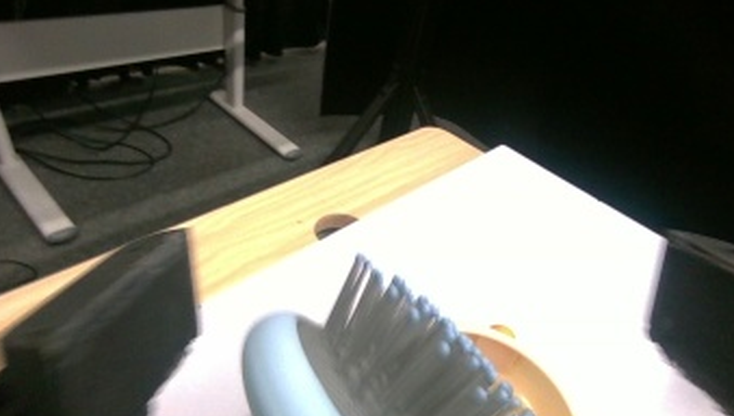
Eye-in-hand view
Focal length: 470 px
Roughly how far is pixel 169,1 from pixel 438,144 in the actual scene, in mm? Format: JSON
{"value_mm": 1400}
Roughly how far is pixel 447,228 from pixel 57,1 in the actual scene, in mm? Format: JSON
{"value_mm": 1454}
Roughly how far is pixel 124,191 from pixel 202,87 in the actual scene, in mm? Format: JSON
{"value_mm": 679}
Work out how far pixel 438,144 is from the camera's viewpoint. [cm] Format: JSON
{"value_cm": 57.0}
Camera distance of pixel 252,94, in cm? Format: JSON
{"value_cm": 193.0}
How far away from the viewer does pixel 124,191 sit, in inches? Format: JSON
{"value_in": 54.1}
